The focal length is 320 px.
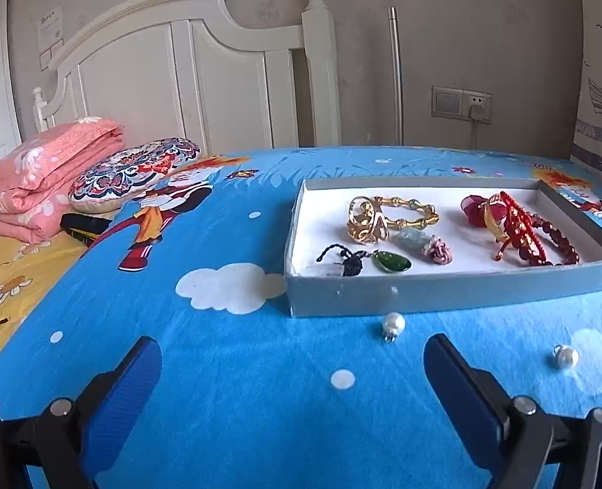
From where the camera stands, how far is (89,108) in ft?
3.46

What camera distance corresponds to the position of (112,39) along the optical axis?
862mm

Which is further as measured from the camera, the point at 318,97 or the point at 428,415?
the point at 318,97

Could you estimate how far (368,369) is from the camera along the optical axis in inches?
6.35

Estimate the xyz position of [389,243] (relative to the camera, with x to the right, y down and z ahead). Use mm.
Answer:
(75, -1, 263)

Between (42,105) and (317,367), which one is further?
(42,105)

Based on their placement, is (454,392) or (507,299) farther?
(507,299)

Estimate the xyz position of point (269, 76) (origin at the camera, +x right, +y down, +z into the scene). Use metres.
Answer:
(-0.088, -0.477, 0.822)

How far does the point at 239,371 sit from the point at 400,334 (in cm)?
9.6

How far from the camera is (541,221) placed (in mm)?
243

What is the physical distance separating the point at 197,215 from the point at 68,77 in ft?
4.39

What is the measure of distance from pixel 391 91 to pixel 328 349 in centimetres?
81.6

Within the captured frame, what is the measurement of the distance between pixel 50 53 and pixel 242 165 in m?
1.57

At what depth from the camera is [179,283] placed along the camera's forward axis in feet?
0.79

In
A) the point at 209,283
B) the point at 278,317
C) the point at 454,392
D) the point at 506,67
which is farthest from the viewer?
the point at 506,67

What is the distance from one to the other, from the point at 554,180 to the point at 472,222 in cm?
28.2

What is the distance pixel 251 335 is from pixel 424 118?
0.82 meters

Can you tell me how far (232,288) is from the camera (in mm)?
232

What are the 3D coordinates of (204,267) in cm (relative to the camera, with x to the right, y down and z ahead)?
(-8.0, 1.9, 25.8)

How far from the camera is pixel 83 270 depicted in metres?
0.27

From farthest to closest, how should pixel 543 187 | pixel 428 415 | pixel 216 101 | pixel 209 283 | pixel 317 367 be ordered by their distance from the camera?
pixel 216 101, pixel 543 187, pixel 209 283, pixel 317 367, pixel 428 415

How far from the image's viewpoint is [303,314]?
0.647ft

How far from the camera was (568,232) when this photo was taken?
0.25 meters
